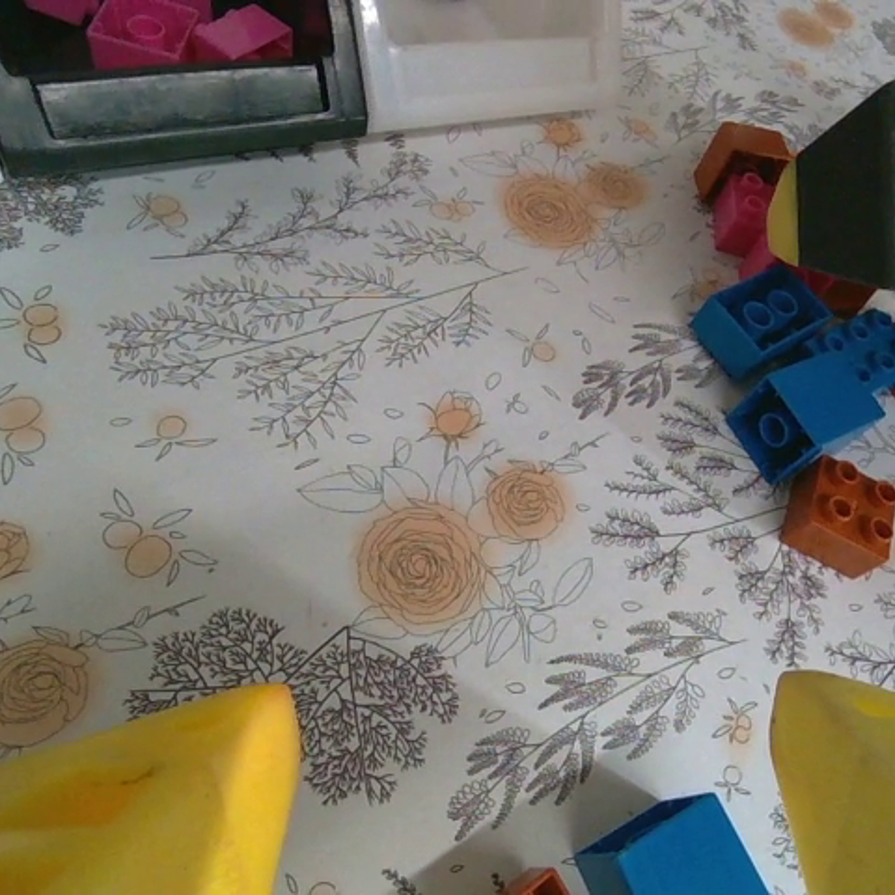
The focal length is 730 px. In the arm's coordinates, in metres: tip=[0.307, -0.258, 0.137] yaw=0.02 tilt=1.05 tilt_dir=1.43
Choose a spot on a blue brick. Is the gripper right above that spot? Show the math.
Blue brick: pixel (748, 325)
Going straight down, the gripper lands at: (413, 816)
Gap right in the image ≈ 0.115 m
Gap up in the image ≈ 0.173 m
Image right, in the arm's axes = (cos(yaw), sin(yaw)) = (cos(0.02), sin(0.02)) = (1.000, 0.020)
Image up, in the arm's axes = (-sin(yaw), cos(yaw)) = (-0.020, 1.000)
Move = gap right × image right + gap up × image up = 0.115 × (1.000, 0.020) + 0.173 × (-0.020, 1.000) = (0.112, 0.175) m
Target = tip + move = (0.307, -0.258) + (0.112, 0.175) = (0.419, -0.083) m
Length of the move = √(0.112² + 0.175²) = 0.208 m
Lined up (within 0.02 m)? 0.208 ≥ 0.02, so no
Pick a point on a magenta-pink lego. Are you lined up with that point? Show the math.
Magenta-pink lego: pixel (247, 36)
Going straight down, the gripper lands at: (413, 816)
Gap right in the image ≈ -0.089 m
Gap up in the image ≈ 0.255 m
Image right, in the arm's axes = (cos(yaw), sin(yaw)) = (cos(0.02), sin(0.02)) = (1.000, 0.020)
Image up, in the arm's axes = (-sin(yaw), cos(yaw)) = (-0.020, 1.000)
Move = gap right × image right + gap up × image up = -0.089 × (1.000, 0.020) + 0.255 × (-0.020, 1.000) = (-0.094, 0.253) m
Target = tip + move = (0.307, -0.258) + (-0.094, 0.253) = (0.213, -0.005) m
Length of the move = √((-0.094)² + 0.253²) = 0.270 m
Lined up (within 0.02 m)? 0.270 ≥ 0.02, so no
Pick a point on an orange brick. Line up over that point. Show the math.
Orange brick: pixel (839, 523)
Going straight down, the gripper lands at: (413, 816)
Gap right in the image ≈ 0.136 m
Gap up in the image ≈ 0.090 m
Image right, in the arm's axes = (cos(yaw), sin(yaw)) = (cos(0.02), sin(0.02)) = (1.000, 0.020)
Image up, in the arm's axes = (-sin(yaw), cos(yaw)) = (-0.020, 1.000)
Move = gap right × image right + gap up × image up = 0.136 × (1.000, 0.020) + 0.090 × (-0.020, 1.000) = (0.134, 0.093) m
Target = tip + move = (0.307, -0.258) + (0.134, 0.093) = (0.441, -0.165) m
Length of the move = √(0.134² + 0.093²) = 0.163 m
Already lined up (within 0.02 m)? 0.163 ≥ 0.02, so no
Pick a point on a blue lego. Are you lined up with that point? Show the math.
Blue lego: pixel (810, 405)
Going straight down, the gripper lands at: (413, 816)
Gap right in the image ≈ 0.127 m
Gap up in the image ≈ 0.129 m
Image right, in the arm's axes = (cos(yaw), sin(yaw)) = (cos(0.02), sin(0.02)) = (1.000, 0.020)
Image up, in the arm's axes = (-sin(yaw), cos(yaw)) = (-0.020, 1.000)
Move = gap right × image right + gap up × image up = 0.127 × (1.000, 0.020) + 0.129 × (-0.020, 1.000) = (0.124, 0.132) m
Target = tip + move = (0.307, -0.258) + (0.124, 0.132) = (0.431, -0.126) m
Length of the move = √(0.124² + 0.132²) = 0.181 m
Lined up (within 0.02 m)? 0.181 ≥ 0.02, so no
